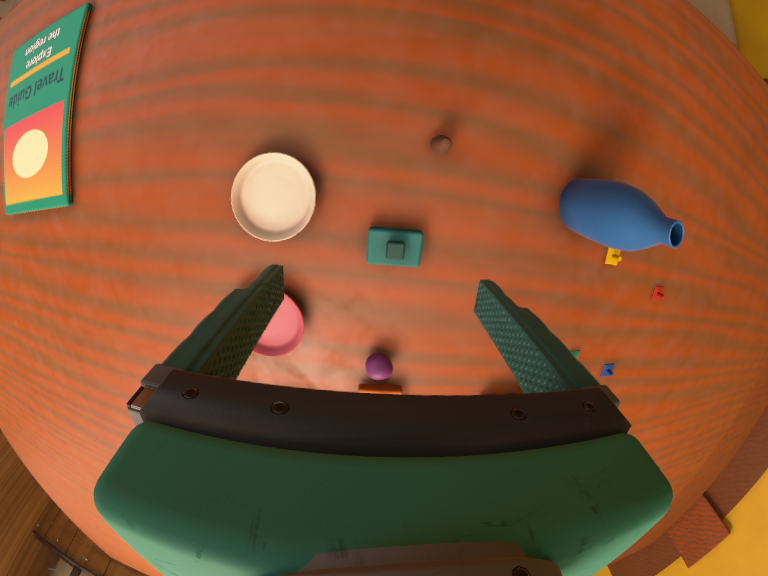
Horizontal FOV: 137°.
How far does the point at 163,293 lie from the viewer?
381 millimetres

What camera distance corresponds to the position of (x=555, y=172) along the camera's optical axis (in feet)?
1.12

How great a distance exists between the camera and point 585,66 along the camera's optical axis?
288 mm

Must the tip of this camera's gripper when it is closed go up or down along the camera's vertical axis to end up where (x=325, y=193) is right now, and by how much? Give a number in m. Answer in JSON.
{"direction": "up", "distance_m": 0.107}

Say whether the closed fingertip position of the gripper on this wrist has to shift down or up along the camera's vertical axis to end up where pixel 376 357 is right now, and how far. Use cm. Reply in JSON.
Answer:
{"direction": "down", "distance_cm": 8.8}

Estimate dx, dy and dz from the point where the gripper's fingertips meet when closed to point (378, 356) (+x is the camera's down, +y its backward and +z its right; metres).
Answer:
(0.087, -0.194, -0.006)

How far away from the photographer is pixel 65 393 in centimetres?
45.8

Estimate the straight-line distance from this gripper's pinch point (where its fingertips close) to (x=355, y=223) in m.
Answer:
0.17

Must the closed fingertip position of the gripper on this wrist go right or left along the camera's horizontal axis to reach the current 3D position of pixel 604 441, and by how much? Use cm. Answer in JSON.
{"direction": "right", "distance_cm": 5.6}

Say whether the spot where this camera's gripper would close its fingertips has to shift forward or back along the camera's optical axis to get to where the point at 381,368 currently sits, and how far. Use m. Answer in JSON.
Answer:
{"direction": "forward", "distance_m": 0.187}

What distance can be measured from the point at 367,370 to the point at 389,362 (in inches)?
1.18

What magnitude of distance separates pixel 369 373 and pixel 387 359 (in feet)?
0.10

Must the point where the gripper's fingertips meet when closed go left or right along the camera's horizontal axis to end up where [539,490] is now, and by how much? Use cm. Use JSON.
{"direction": "right", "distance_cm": 3.2}

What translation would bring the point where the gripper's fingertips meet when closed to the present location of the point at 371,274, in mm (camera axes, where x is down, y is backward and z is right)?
(-17, -174, -13)

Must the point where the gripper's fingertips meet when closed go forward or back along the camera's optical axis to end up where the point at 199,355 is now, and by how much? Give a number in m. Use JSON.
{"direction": "back", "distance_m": 0.110}

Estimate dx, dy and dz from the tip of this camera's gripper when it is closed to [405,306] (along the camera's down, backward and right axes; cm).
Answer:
(2.2, -19.1, 2.8)

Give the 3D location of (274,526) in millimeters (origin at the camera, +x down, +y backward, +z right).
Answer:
(39, -40, -18)

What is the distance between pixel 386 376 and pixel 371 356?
0.106 ft

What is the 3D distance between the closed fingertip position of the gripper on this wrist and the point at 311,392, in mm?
137

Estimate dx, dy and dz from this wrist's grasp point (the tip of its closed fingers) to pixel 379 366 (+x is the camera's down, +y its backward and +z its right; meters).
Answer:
(0.098, -0.187, -0.004)
